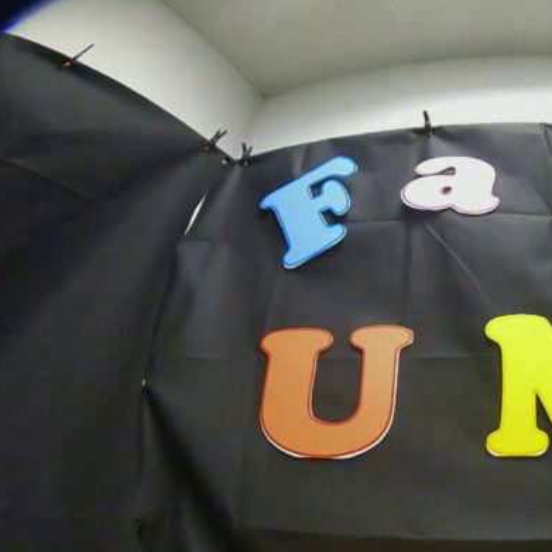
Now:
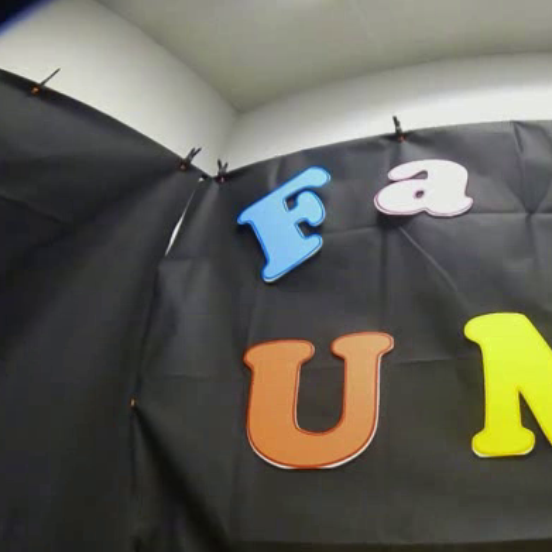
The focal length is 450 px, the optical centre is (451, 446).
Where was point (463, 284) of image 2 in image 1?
[486, 283]
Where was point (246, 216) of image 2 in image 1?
[269, 201]
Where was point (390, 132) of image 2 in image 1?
[419, 126]
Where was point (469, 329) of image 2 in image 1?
[490, 328]
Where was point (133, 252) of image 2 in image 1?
[152, 231]
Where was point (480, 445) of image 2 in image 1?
[495, 444]
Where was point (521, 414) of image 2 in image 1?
[537, 415]
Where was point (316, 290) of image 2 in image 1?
[338, 280]
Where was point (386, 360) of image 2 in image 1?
[404, 354]
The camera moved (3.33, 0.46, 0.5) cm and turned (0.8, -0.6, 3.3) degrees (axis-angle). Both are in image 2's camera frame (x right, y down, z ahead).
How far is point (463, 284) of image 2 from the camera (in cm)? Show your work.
Match in image 1: (486, 283)
Lens distortion: too large to triangulate
Estimated depth ≈ 83.5 cm
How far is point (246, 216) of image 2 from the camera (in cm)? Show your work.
Match in image 1: (269, 201)
Lens distortion: too large to triangulate
Estimated depth ≈ 86.8 cm
